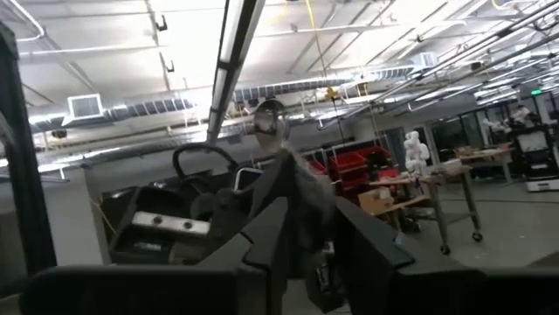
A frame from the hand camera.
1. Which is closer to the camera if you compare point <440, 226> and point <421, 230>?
point <440, 226>
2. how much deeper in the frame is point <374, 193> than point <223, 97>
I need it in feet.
2.1
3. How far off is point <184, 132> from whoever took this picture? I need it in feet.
14.8
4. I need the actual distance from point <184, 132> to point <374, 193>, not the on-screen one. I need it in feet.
9.9
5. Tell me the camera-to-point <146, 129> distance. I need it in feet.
14.5
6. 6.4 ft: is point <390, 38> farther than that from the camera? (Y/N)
Y.
